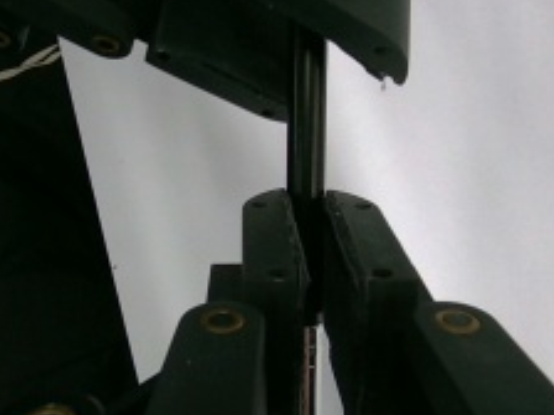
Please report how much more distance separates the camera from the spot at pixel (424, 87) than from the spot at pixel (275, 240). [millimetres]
114
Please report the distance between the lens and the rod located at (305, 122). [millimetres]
85
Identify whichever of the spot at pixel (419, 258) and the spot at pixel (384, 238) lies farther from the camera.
spot at pixel (419, 258)
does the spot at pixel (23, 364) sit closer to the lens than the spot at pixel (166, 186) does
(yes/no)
No
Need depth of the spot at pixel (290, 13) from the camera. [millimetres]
73
